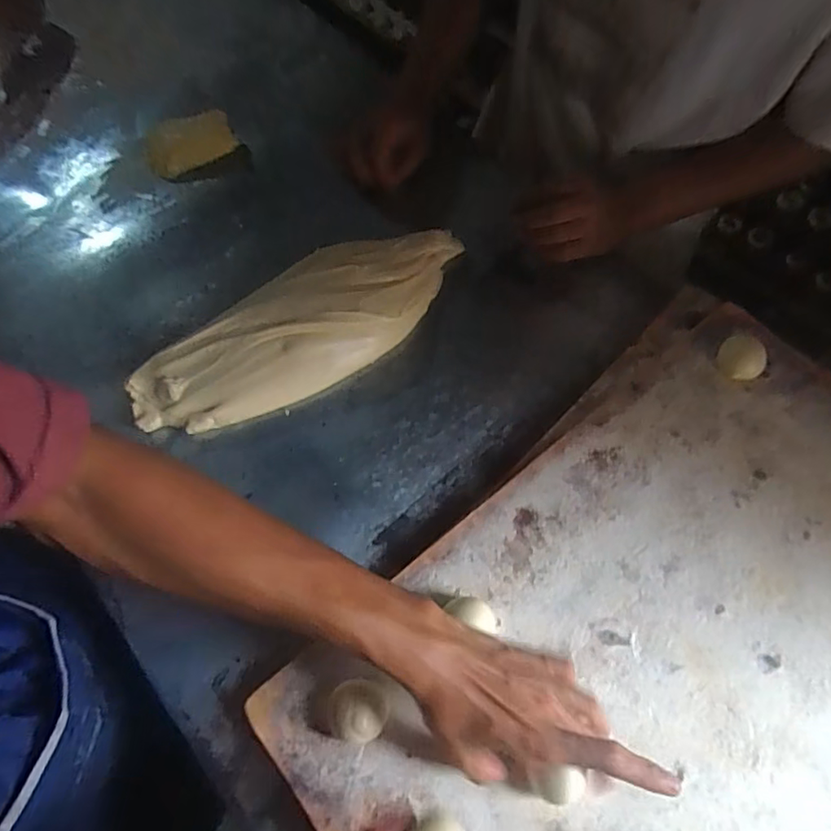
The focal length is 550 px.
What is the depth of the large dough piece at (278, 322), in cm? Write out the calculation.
Opposite edges: (142, 431), (450, 233)
True size ≈ 36.9 cm
Size in pixels = √((450 − 142)² + (431 − 233)²) = 366 px
Distance from the camera = focal length × true size / size in pixels = 550 × 36.9 / 366 = 55.5 cm
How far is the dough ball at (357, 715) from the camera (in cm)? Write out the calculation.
Opposite edges: (357, 678), (358, 745)
True size ≈ 4.8 cm
Size in pixels = √((358 − 357)² + (745 − 678)²) = 67 px
Distance from the camera = focal length × true size / size in pixels = 550 × 4.8 / 67 = 39.4 cm
